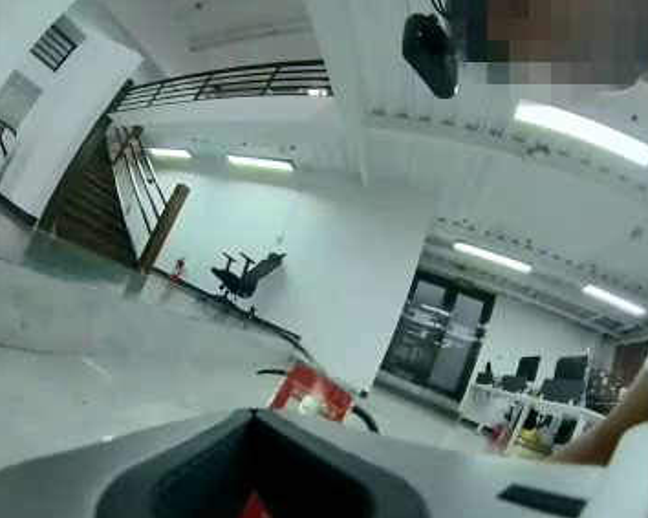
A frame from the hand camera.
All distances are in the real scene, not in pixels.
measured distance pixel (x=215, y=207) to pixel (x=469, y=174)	13 feet.
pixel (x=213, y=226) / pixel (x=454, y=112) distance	12 feet.
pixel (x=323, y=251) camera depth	13 feet.
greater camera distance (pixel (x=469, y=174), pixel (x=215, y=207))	Pixel (x=215, y=207).
